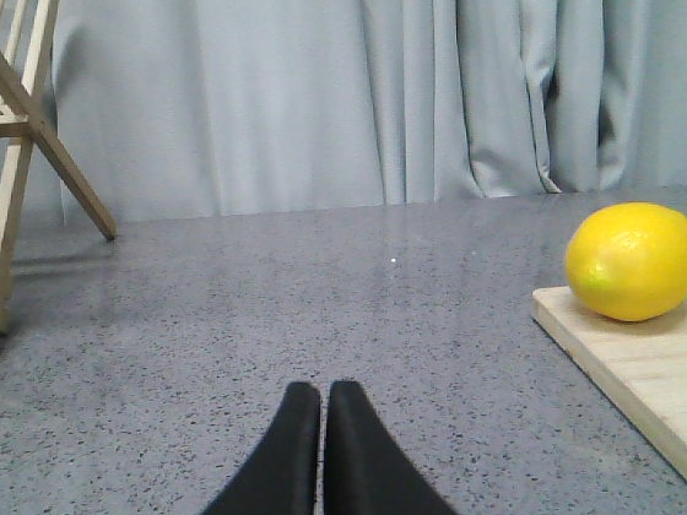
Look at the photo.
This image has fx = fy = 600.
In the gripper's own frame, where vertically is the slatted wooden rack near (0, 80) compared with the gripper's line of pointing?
Up: 3.6 cm
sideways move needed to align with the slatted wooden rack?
Left: 21.4 cm
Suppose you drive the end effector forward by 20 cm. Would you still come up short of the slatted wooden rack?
Yes
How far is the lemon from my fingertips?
25.8 cm
